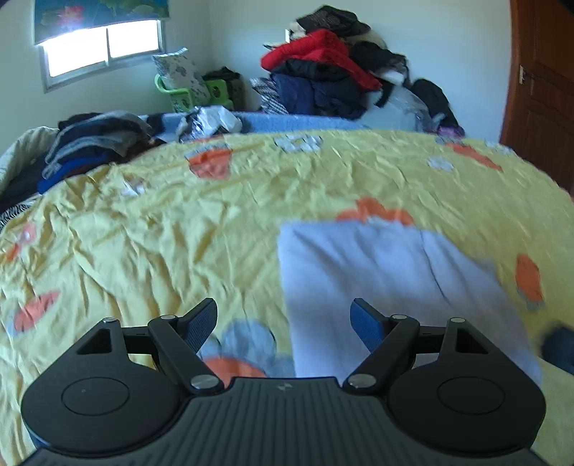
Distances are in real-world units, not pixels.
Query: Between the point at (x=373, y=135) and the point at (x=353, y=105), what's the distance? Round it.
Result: 90 centimeters
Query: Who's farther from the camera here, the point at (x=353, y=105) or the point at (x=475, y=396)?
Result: the point at (x=353, y=105)
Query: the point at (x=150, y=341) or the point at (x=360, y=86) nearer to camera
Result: the point at (x=150, y=341)
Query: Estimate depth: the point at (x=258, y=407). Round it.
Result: 5 centimeters
